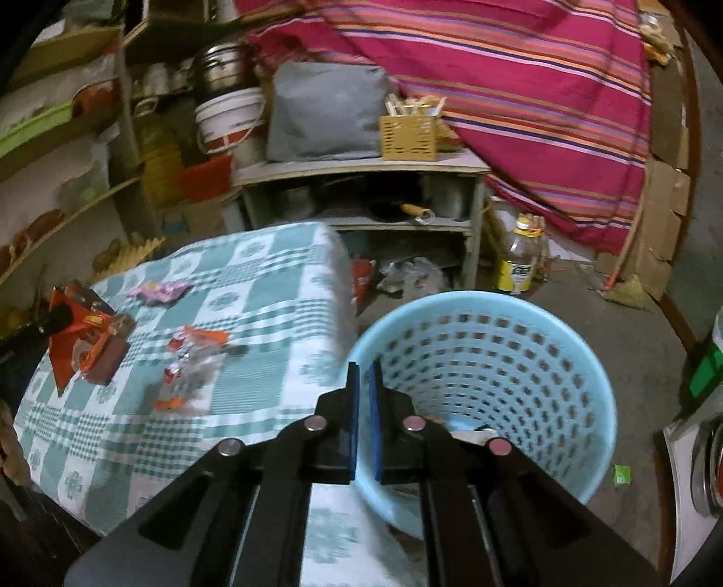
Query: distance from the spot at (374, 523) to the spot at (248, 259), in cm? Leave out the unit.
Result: 44.5
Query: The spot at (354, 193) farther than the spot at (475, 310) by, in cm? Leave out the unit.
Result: 74.7
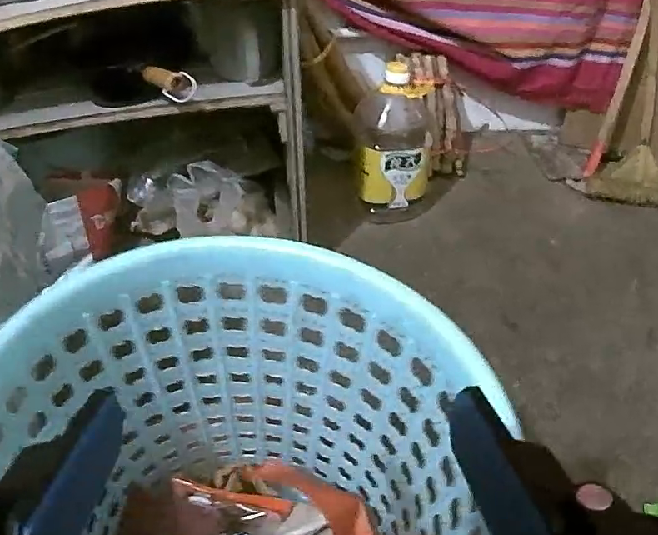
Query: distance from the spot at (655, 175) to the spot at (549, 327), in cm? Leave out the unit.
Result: 66.1
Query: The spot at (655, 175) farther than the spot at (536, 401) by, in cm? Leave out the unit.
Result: 38.8
